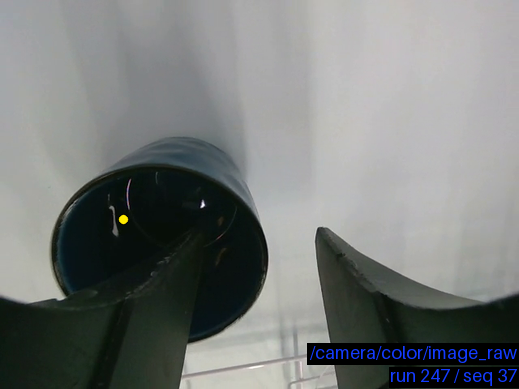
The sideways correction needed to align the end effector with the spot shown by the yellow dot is 80 millimetres left.
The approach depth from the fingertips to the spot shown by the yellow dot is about 26 millimetres.
